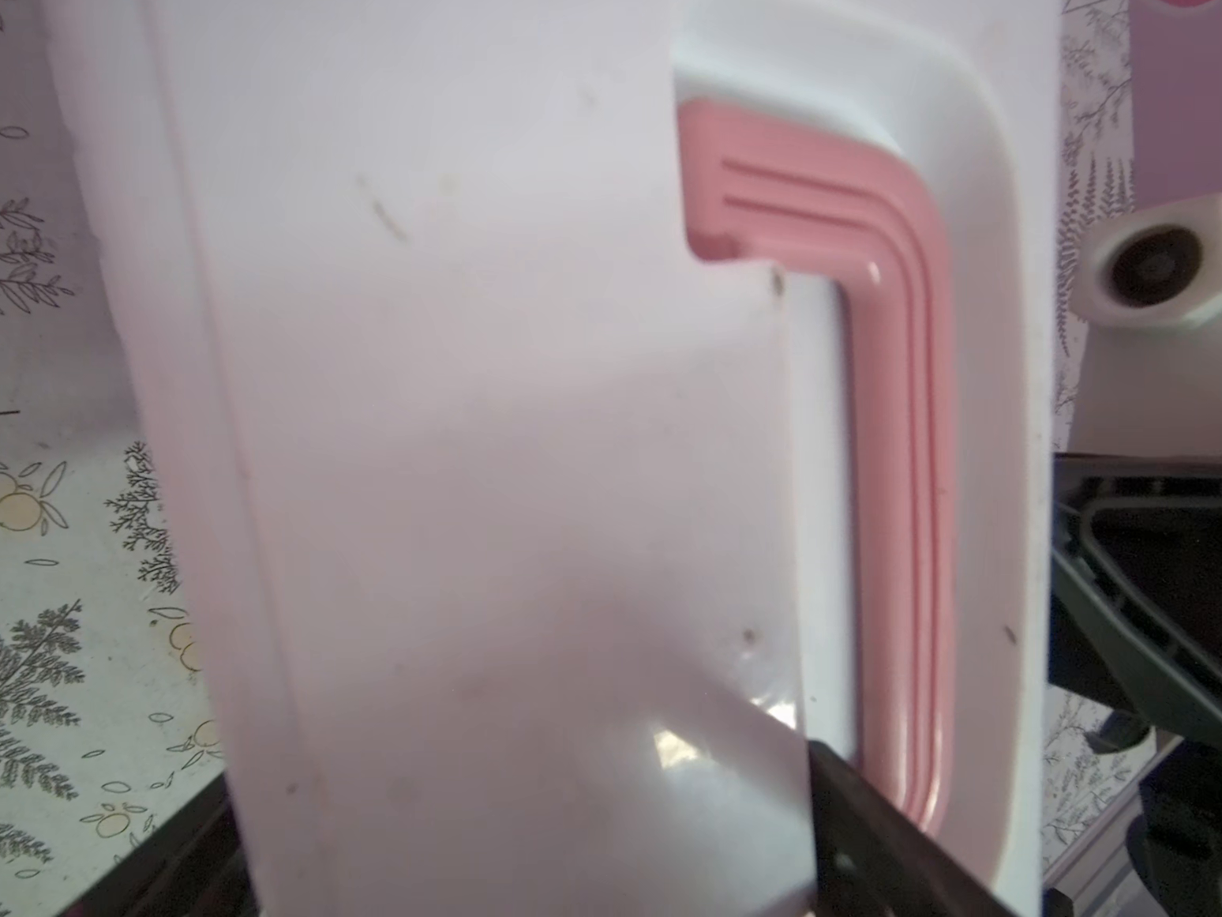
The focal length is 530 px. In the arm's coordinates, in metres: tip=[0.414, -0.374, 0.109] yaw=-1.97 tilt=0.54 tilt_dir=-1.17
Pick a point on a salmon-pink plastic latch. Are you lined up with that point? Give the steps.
Salmon-pink plastic latch: at (802, 197)
Going straight down, the gripper lands at: (426, 590)
Error right in the picture ~ 0.028 m
Error up in the picture ~ 0.087 m
Picture right, in the arm's axes = (cos(yaw), sin(yaw)) = (cos(-1.97), sin(-1.97)) = (-0.389, -0.921)
Picture up, in the arm's axes = (-sin(yaw), cos(yaw)) = (0.921, -0.389)
Move = error right * picture right + error up * picture up = 0.028 * (-0.389, -0.921) + 0.087 * (0.921, -0.389) = (0.069, -0.060) m
Target = tip + move = (0.414, -0.374) + (0.069, -0.060) = (0.483, -0.434) m
Length of the move = sqrt(0.069**2 + (-0.060)**2) = 0.091 m
Lined up (within 0.02 m)? 0.091 >= 0.02, so no
